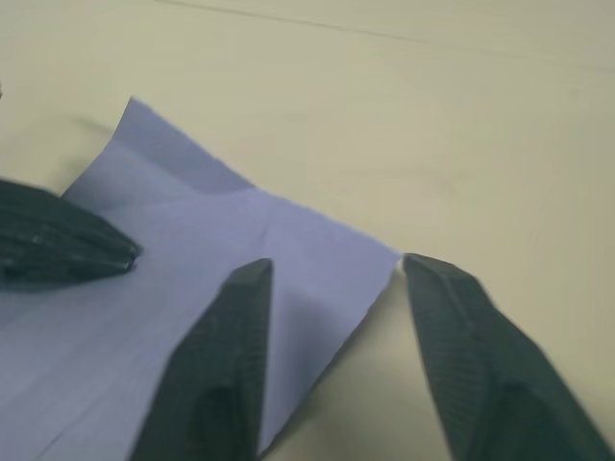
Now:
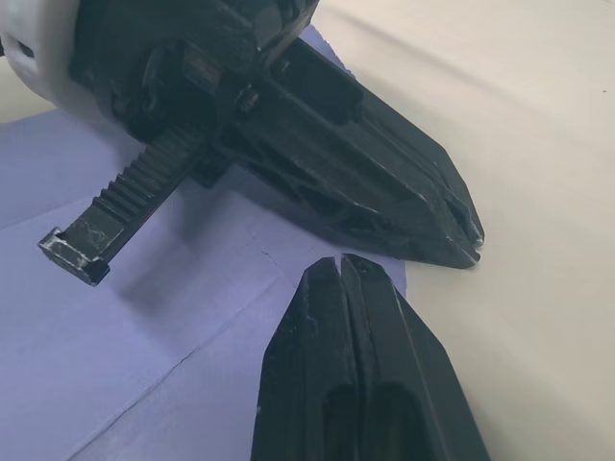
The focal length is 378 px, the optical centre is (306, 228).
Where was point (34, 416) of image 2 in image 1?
out of view
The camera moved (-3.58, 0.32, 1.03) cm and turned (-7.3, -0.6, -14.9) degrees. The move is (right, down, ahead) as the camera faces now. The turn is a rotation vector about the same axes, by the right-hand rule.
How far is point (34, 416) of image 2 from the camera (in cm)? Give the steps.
In image 1: out of view, so can't triangulate
Estimated depth ≈ 8.2 cm
